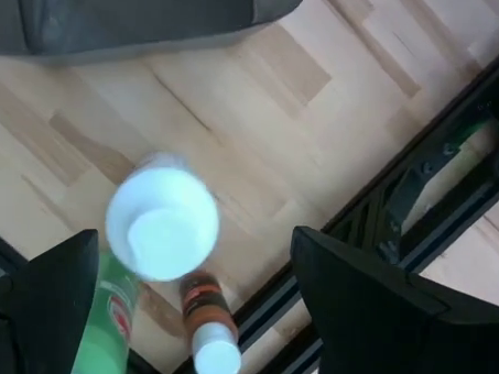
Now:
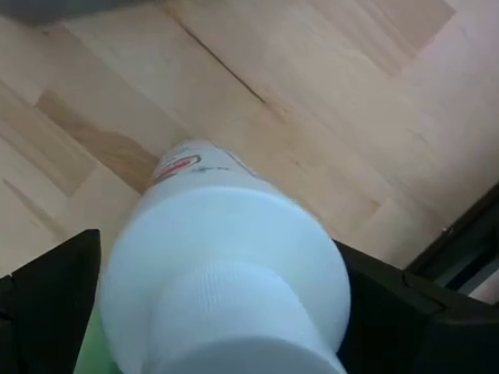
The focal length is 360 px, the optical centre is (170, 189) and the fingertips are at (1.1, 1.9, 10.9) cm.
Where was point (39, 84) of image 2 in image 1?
[52, 107]
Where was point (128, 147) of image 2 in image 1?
[113, 156]
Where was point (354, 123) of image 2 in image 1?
[268, 147]
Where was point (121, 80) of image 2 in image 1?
[111, 109]
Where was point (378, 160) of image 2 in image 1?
[284, 172]
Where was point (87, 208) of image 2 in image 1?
[81, 196]
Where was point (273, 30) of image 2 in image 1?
[215, 82]
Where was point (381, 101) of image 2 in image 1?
[286, 134]
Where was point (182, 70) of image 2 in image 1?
[153, 105]
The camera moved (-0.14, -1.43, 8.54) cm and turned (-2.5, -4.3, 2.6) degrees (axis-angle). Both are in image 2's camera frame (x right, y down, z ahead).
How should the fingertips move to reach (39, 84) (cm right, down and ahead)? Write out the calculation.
In image 1: (52, 107)
Lens distortion: small
With the camera's turn undone = (52, 107) rotated by (2.5, 4.3, -2.6) degrees = (76, 97)
Disparity in x = 76 - 39 = 37 px
Pixels from centre = 76 - 170 = -94 px
Depth = (focal length * move right - pixels from centre * move ahead) / disparity = (360 * (-0.14) - (-94) * 8.54) / 37 = (-50.4 - (-802.76)) / 37 = 752.36 / 37 = 20.3 cm
Right of the camera = (x - centre x) * depth / focal length = (39 - 170) * 20.3 / 360 = -7.4 cm
Down from the camera = (y - centre y) * depth / focal length = (84 - 189) * 20.3 / 360 = -5.9 cm
Offset = (right, down, depth) - fingertips = (-7.4, -5.9, 20.3) - (1.1, 1.9, 10.9) = (-8.5, -7.8, 9.4) cm
If I closed now, would that point be between the fingertips? no
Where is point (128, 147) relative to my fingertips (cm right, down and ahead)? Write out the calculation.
In image 1: (113, 156)
Lens distortion: small, but the shift is too small to rely on once the turn is undone
Depth by eye ≈ 19.9 cm
Right of the camera = (x - centre x) * depth / focal length = (128 - 170) * 19.9 / 360 = -2.3 cm
Down from the camera = (y - centre y) * depth / focal length = (147 - 189) * 19.9 / 360 = -2.3 cm
Offset = (right, down, depth) - fingertips = (-2.3, -2.3, 19.9) - (1.1, 1.9, 10.9) = (-3.4, -4.2, 9.0) cm
If I closed now, would that point be between the fingertips? no
